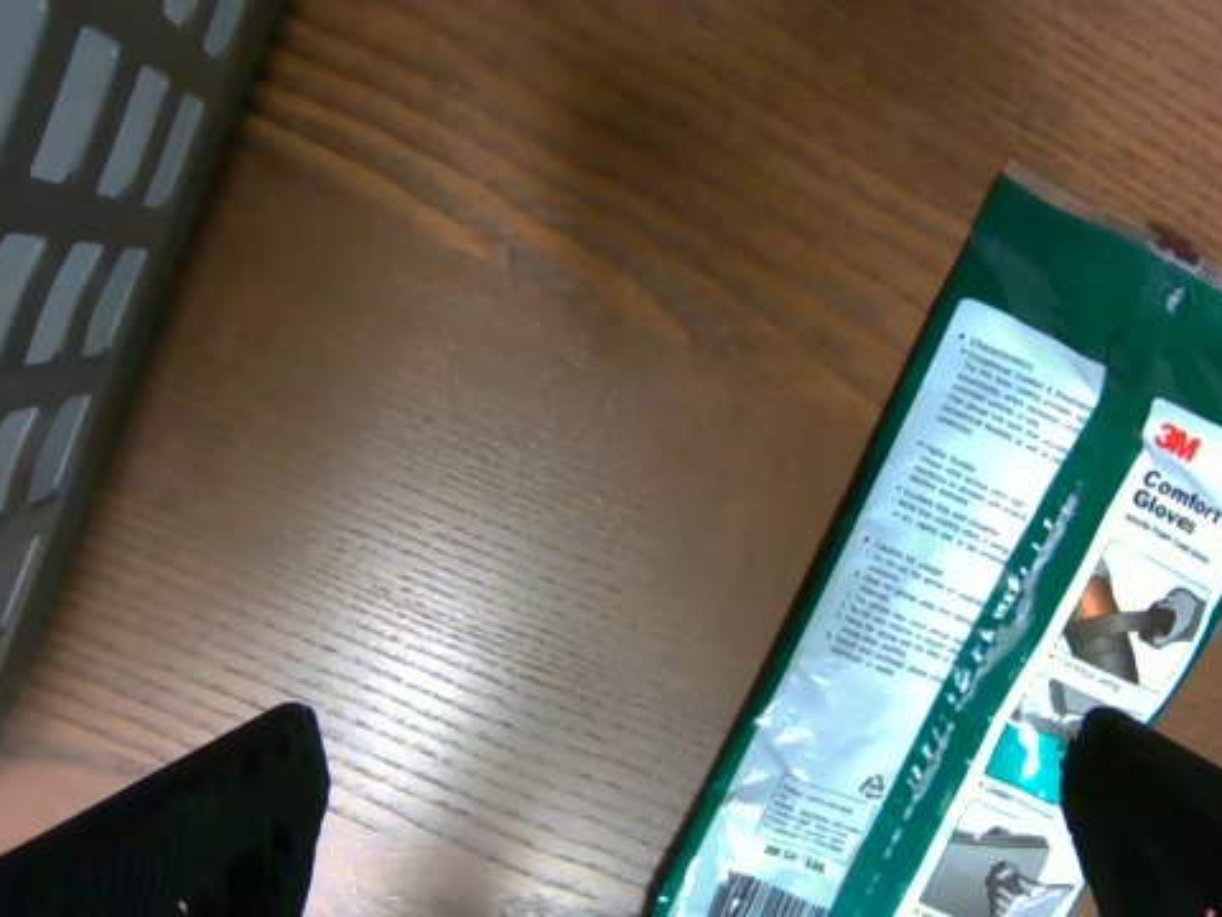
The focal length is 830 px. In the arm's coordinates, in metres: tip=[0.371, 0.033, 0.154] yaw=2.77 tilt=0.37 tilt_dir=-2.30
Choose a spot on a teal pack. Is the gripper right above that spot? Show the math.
Teal pack: at (1116, 406)
Spot straight below the gripper: (613, 513)
Offset right in the image ≈ 0.155 m
Offset up in the image ≈ 0.035 m
Image right, in the arm's axes = (cos(yaw), sin(yaw)) = (cos(2.77), sin(2.77)) = (-0.932, 0.363)
Image up, in the arm's axes = (-sin(yaw), cos(yaw)) = (-0.363, -0.932)
Move = offset right × image right + offset up × image up = 0.155 × (-0.932, 0.363) + 0.035 × (-0.363, -0.932) = (-0.157, 0.024) m
Target = tip + move = (0.371, 0.033) + (-0.157, 0.024) = (0.214, 0.057) m
Length of the move = √((-0.157)² + 0.024²) = 0.159 m
Lined up (within 0.02 m)? 0.159 ≥ 0.02, so no
